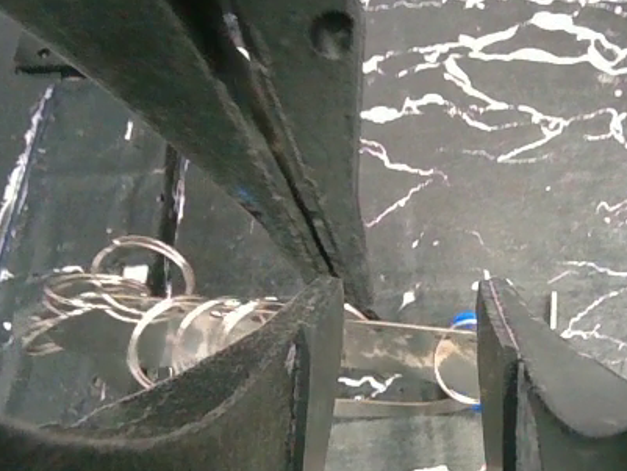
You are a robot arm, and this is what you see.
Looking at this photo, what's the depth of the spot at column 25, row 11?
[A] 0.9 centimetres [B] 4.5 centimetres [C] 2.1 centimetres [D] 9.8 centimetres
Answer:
[D]
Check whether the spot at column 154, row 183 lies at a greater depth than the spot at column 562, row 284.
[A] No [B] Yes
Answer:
[B]
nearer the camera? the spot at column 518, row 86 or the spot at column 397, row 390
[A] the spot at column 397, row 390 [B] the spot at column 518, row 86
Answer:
[A]
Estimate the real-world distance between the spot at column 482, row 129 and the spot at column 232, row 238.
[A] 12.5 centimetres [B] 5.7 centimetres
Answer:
[A]
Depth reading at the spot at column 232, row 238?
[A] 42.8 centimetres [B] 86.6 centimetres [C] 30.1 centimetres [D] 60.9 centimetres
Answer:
[C]
